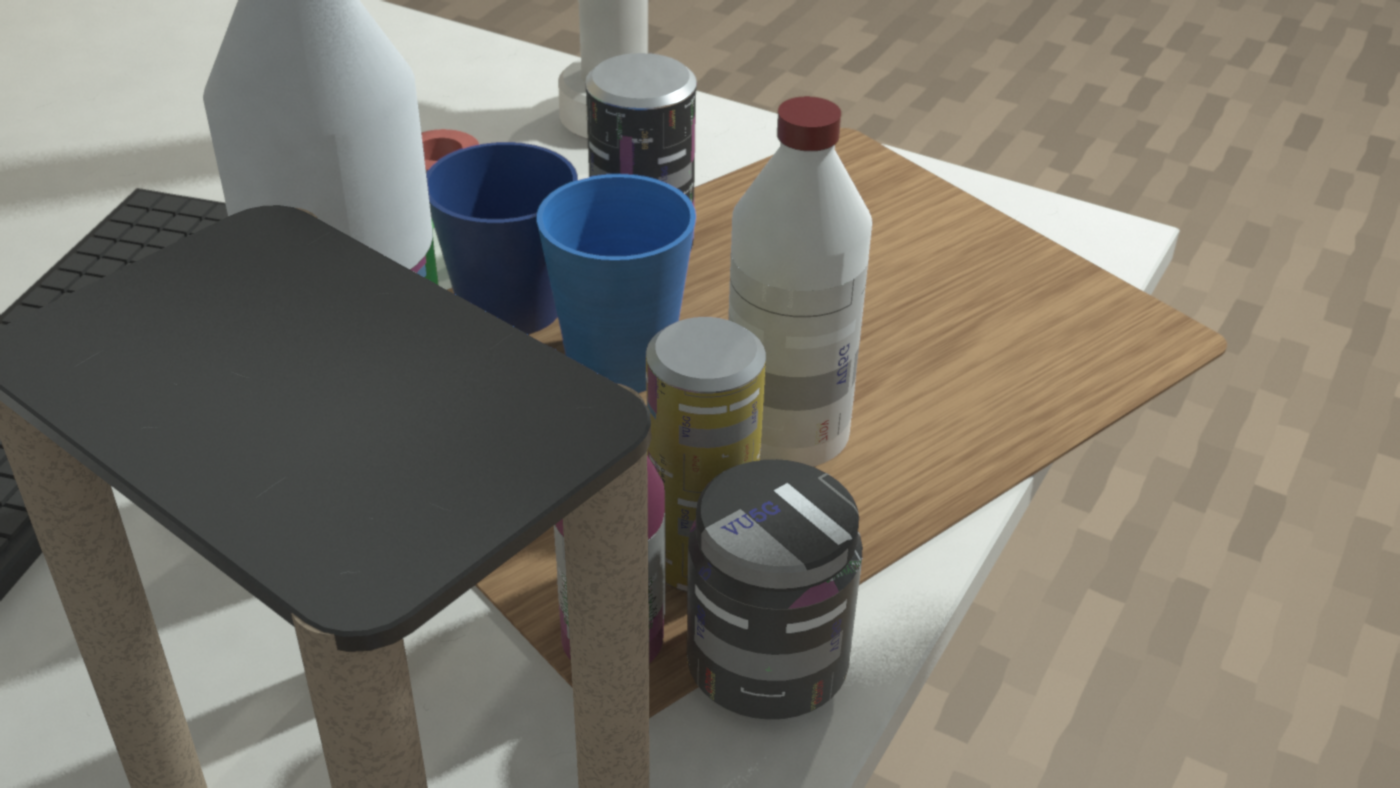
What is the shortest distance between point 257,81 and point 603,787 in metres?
0.309

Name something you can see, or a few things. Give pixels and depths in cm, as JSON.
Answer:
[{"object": "jar", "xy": [772, 588], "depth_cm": 60.5}, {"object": "bottle", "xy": [803, 283], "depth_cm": 71.5}]

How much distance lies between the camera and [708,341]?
25.82 inches

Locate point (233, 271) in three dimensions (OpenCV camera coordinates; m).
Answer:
(-0.160, -0.042, 0.506)

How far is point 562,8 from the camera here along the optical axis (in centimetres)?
294.1

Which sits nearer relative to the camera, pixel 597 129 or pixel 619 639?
pixel 619 639

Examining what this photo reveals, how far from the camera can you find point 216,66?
0.607 m

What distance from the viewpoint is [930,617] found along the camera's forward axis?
0.714 meters

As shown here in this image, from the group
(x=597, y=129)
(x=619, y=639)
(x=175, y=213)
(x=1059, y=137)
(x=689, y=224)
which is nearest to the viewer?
(x=619, y=639)

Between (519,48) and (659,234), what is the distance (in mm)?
407

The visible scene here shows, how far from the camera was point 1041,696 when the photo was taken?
161.1 cm

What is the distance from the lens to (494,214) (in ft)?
2.946

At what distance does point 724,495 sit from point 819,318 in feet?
0.445

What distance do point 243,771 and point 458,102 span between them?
0.605 m

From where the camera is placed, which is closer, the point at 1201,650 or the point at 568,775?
the point at 568,775

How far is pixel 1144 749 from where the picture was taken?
1559 mm

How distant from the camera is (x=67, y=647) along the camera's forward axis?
691mm

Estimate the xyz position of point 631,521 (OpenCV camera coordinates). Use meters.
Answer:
(-0.022, 0.041, 0.469)
